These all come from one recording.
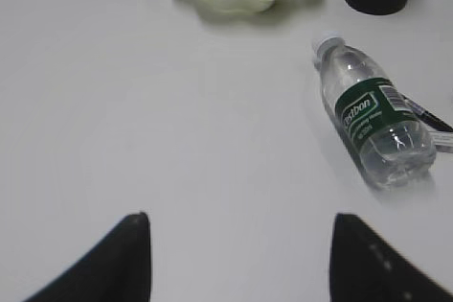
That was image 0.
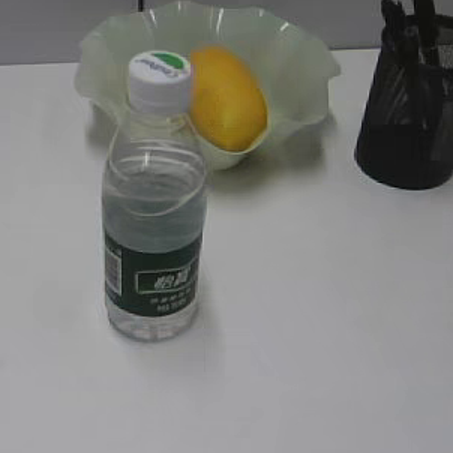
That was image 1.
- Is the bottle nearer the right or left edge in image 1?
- left
